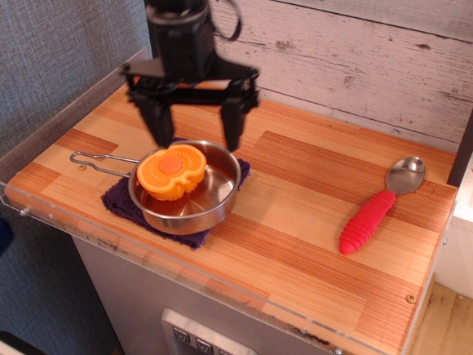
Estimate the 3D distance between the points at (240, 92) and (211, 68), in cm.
2.7
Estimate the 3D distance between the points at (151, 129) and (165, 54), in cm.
6.6
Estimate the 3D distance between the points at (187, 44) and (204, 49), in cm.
1.8
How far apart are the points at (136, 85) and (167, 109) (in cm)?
3.7
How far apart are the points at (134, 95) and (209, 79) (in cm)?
5.8
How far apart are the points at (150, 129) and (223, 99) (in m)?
0.07
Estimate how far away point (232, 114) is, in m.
0.36
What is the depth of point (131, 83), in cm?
36.8
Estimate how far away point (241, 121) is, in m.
0.36
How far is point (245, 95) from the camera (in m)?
0.36
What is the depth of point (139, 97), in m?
0.36
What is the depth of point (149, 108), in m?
0.37
